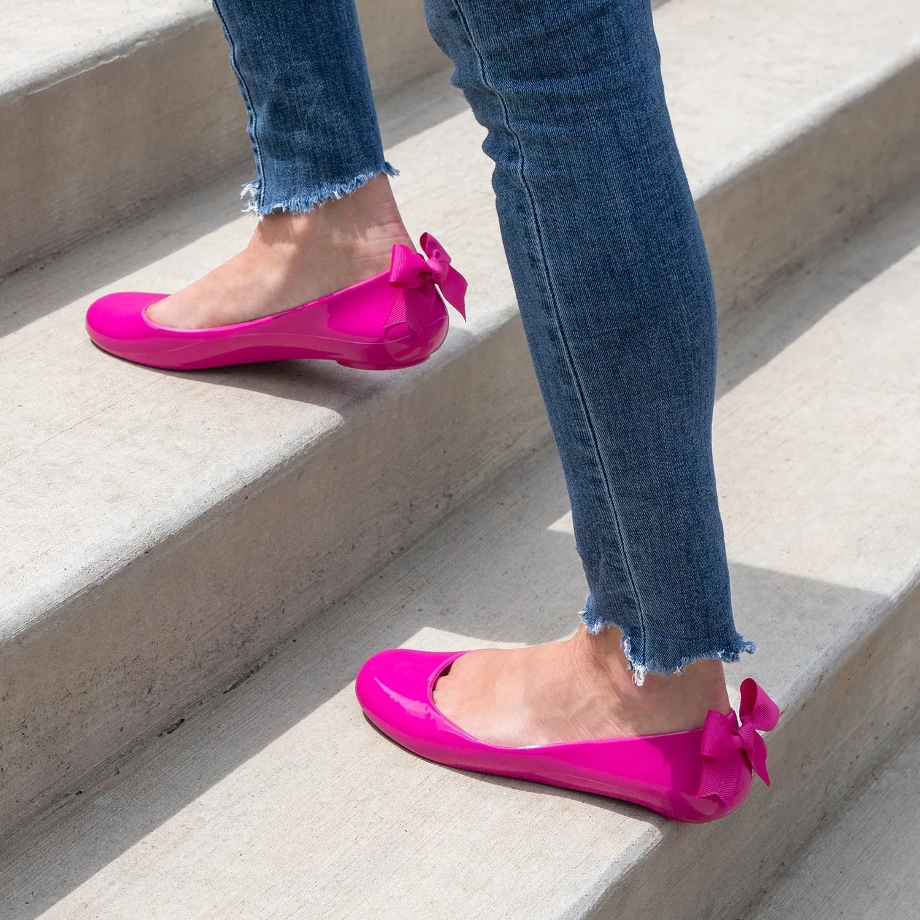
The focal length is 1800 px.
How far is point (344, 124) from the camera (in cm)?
118.4
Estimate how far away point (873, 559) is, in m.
1.313
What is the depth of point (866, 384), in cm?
151.6
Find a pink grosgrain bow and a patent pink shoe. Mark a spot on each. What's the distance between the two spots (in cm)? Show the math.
Pink grosgrain bow: at (736, 743), depth ≈ 104.3 cm
Patent pink shoe: at (579, 766), depth ≈ 109.7 cm
Offset in the image plane ≈ 9.0 cm
Depth offset = 109.7 − 104.3 = 5.4 cm
Straight-line distance = √(offset in the image plane² + depth offset²) = √(9.0² + 5.4²) = 10.5 cm
